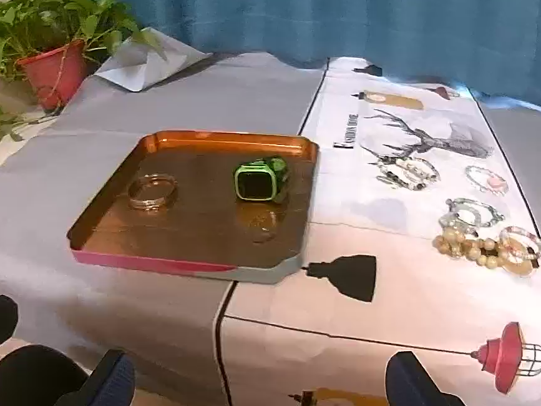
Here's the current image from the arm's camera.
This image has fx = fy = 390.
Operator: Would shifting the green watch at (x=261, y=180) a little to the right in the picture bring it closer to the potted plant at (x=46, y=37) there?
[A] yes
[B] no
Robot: [B]
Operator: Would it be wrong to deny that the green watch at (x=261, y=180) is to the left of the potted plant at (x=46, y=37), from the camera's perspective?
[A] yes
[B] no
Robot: [B]
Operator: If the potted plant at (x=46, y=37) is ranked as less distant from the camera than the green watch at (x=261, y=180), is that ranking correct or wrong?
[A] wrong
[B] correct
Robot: [A]
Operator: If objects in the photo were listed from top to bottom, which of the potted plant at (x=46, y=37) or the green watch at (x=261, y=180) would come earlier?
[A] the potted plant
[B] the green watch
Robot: [A]
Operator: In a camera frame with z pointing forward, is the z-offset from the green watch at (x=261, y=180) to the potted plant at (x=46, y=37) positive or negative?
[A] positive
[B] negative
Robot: [A]
